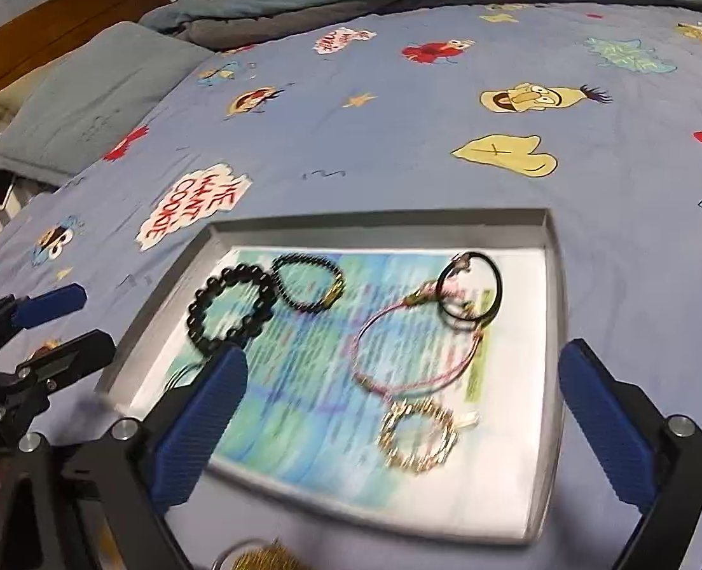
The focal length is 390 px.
(1) Camera-to-spot at x=680, y=37 range?
Solution: About 41 centimeters
(2) Please tell me the depth of the spot at x=411, y=433 as seen from the camera.
Solution: About 19 centimeters
(3) Find the distance between the spot at x=591, y=227 and the camera.
Solution: About 24 centimeters
(4) I need to know which of the spot at x=395, y=177 and the spot at x=280, y=400 is farther from the camera.
Solution: The spot at x=395, y=177
(5) Please estimate how far the spot at x=280, y=400 lies from the spot at x=170, y=454.
Solution: About 17 centimeters
